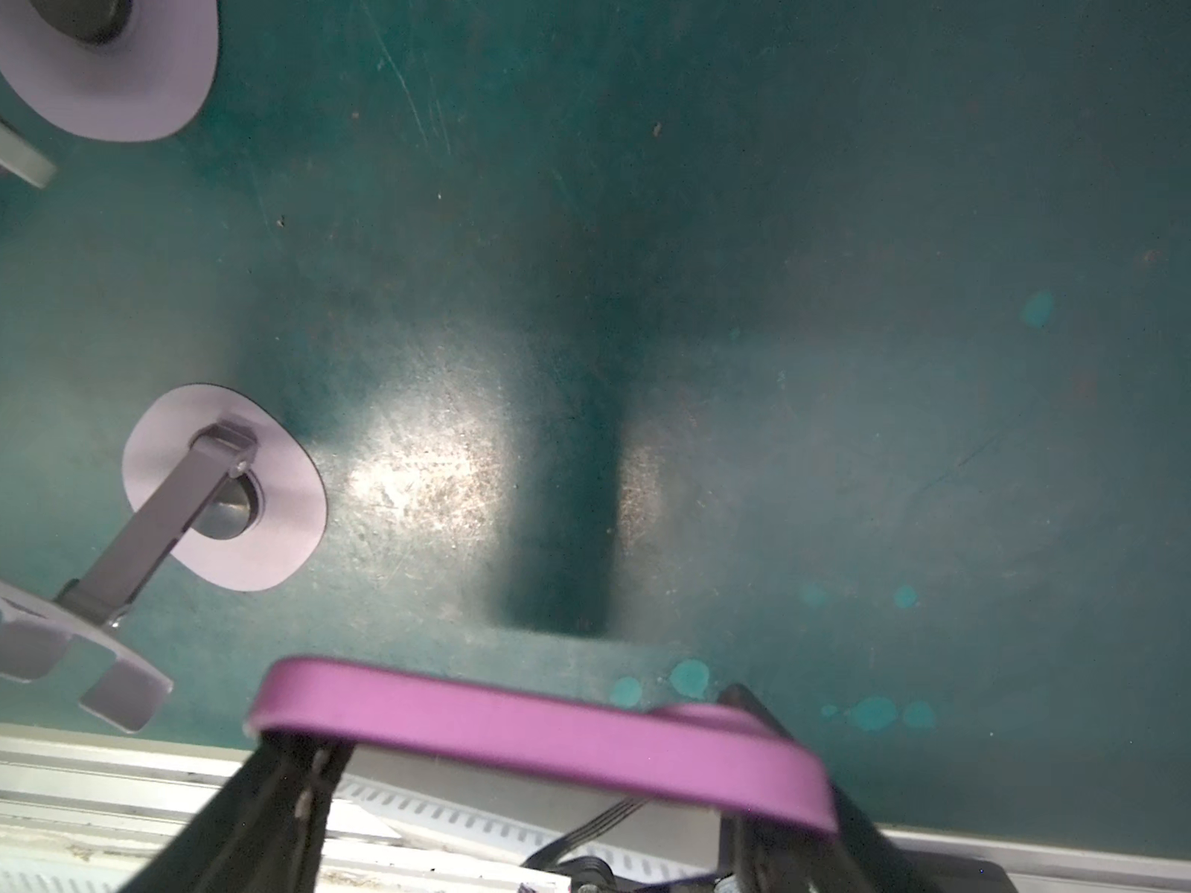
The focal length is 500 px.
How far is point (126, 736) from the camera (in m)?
0.26
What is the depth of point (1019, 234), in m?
0.15
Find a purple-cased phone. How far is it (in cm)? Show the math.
Location: (703, 754)
Edge pixels: (264, 678), (827, 779)
Apparent size = √((827 − 264)² + (779 − 678)²) = 572 px
Actual size ≈ 6.7 cm
Distance from the camera = focal length × actual size / apparent size = 500 × 6.7 / 572 = 5.9 cm
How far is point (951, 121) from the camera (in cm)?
14.1
